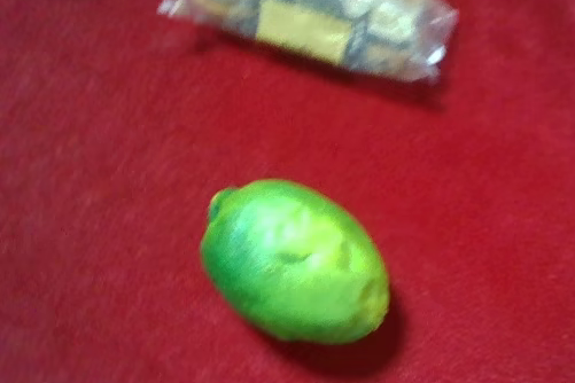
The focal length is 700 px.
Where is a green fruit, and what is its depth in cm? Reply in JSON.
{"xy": [294, 263], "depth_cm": 27.8}
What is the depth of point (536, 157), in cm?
35.6
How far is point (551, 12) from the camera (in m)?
0.371
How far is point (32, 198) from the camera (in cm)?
34.0
